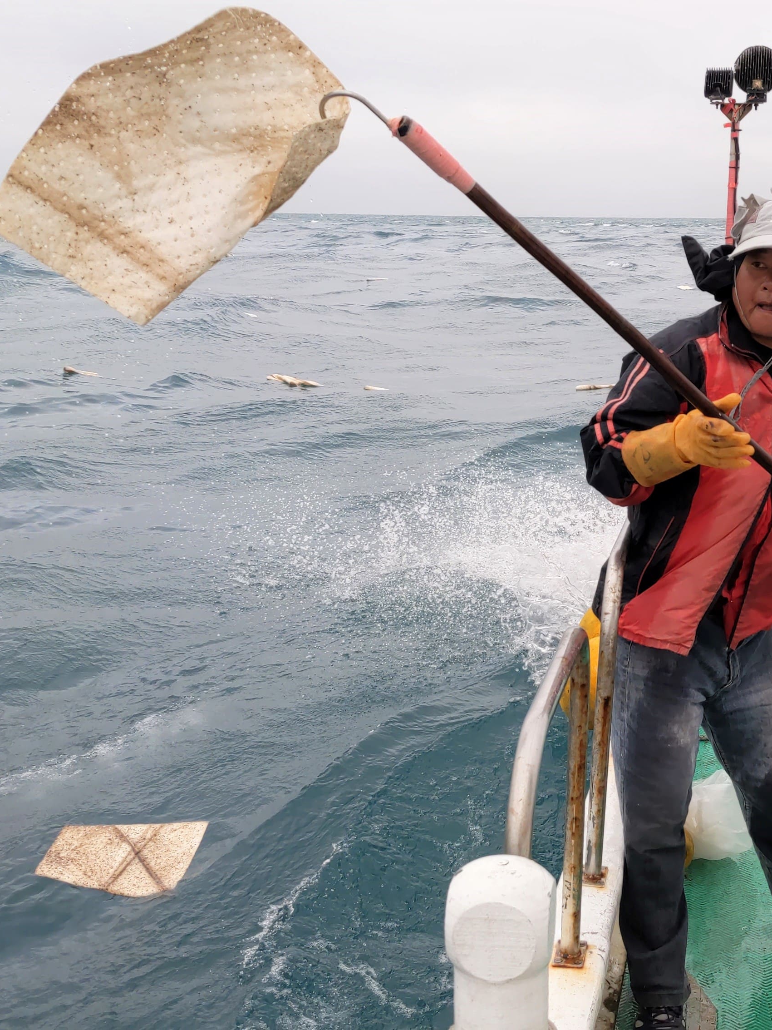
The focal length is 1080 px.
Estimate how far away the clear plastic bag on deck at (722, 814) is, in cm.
360.5
